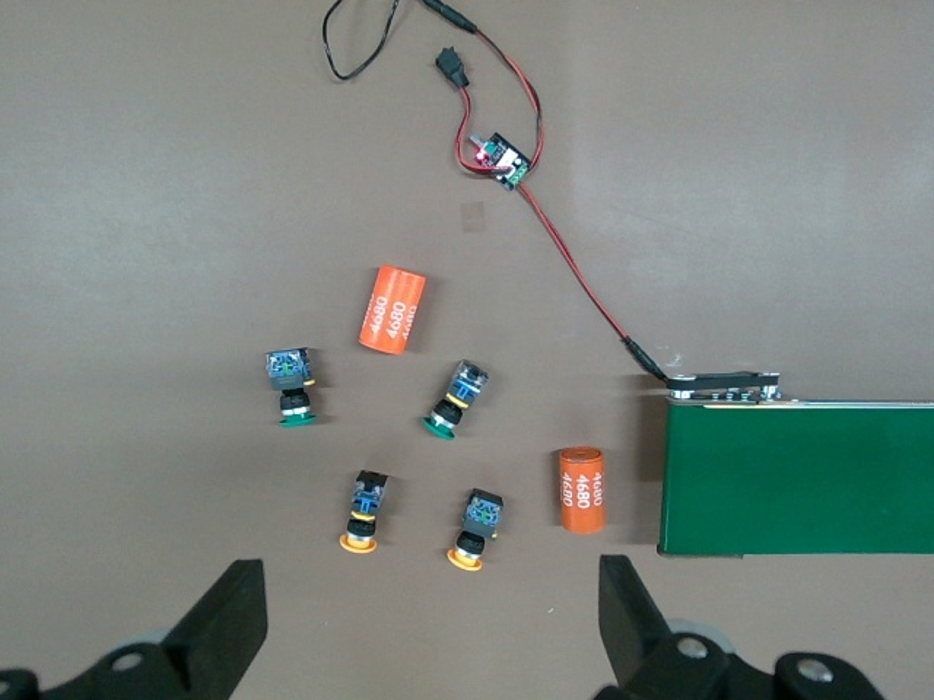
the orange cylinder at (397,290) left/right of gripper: left
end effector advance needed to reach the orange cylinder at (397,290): 38.9 centimetres
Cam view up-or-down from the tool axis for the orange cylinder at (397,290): up
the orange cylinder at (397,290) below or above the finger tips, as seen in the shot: above
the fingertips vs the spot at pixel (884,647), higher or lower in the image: higher
